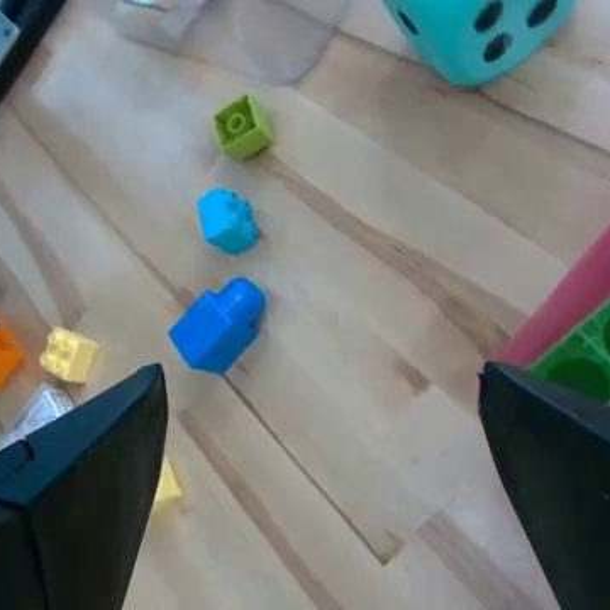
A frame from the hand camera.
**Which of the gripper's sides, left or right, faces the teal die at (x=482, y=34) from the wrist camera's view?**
Right.

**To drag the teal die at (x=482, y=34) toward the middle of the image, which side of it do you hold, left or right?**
Left.

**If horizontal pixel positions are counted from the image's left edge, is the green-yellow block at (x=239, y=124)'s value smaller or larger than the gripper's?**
Smaller.

